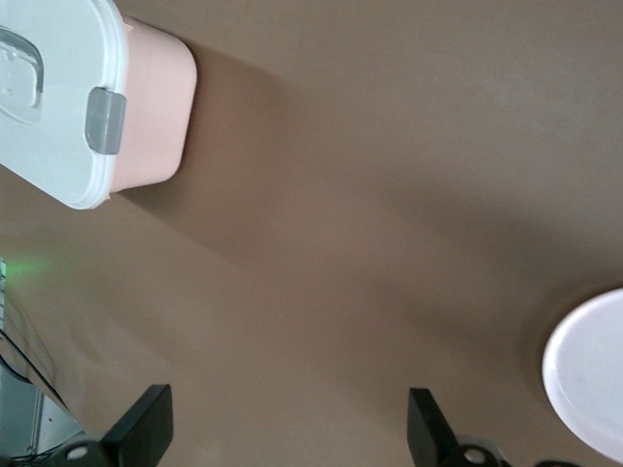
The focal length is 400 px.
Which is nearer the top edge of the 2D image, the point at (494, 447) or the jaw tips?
the jaw tips
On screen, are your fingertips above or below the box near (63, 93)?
below
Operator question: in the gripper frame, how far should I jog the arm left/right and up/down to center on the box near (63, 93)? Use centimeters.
26.1 cm to the left and 19.6 cm up
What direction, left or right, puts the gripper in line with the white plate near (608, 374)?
right
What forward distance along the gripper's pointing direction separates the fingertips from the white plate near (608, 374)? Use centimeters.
21.8 cm
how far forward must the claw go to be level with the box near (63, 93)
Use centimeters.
28.9 cm
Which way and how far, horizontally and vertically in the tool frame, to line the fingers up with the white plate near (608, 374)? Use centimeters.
29.8 cm to the right and 8.8 cm down
